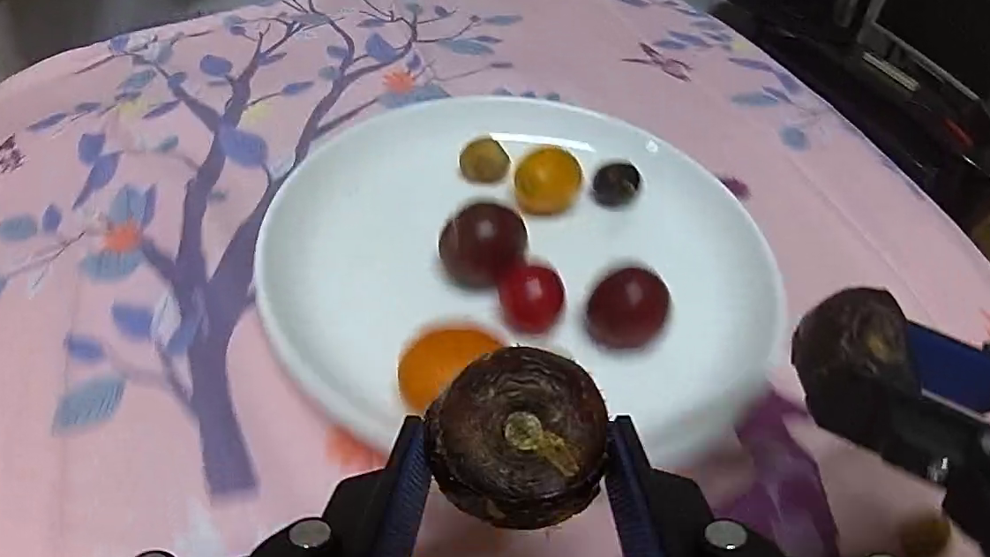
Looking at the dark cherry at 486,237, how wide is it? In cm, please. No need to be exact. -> I'd estimate 4 cm.
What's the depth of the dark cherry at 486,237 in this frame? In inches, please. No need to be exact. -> Depth: 9 in.
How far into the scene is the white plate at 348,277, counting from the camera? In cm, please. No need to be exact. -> I'd say 25 cm.
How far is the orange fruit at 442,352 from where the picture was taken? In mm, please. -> Somewhere near 191 mm.
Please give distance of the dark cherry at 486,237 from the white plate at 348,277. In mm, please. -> The distance is about 72 mm.
